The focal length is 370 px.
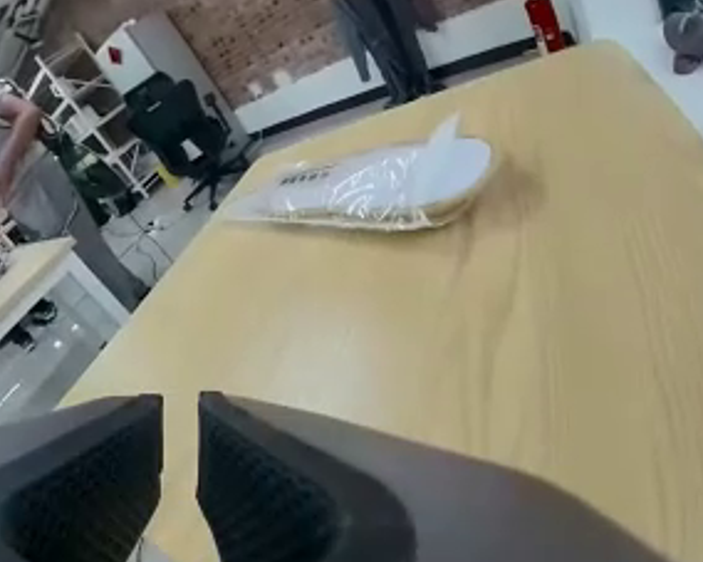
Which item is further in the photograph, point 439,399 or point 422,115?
point 422,115

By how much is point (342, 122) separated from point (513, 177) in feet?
8.56

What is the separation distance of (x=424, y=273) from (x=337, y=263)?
0.296ft

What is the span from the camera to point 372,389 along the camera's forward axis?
0.27 m

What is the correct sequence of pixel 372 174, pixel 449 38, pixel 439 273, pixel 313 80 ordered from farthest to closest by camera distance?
pixel 313 80 > pixel 449 38 > pixel 372 174 > pixel 439 273

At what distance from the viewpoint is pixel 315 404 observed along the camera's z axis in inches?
10.87

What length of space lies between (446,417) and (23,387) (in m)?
2.68

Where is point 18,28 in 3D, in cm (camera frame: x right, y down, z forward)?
(-341.1, -280.3, 237.9)

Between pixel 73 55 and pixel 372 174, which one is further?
pixel 73 55

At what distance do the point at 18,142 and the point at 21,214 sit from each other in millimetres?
364

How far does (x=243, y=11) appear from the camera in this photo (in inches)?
95.51

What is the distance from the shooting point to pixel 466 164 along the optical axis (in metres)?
0.34

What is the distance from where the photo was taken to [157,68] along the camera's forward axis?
2405mm

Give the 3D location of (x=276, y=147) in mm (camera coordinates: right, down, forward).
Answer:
(-568, -1092, 2955)

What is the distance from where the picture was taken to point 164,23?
2.49 m

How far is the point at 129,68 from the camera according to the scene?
239.3cm

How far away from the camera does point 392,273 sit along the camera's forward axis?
0.34m

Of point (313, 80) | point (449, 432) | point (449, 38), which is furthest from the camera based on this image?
point (313, 80)

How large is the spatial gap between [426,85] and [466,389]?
2.50 metres

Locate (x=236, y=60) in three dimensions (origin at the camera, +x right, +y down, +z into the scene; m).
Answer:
(-0.862, -1.894, 2.796)

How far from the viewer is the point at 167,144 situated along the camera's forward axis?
218.8cm

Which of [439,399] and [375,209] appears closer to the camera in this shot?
[439,399]

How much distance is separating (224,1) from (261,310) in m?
3.10
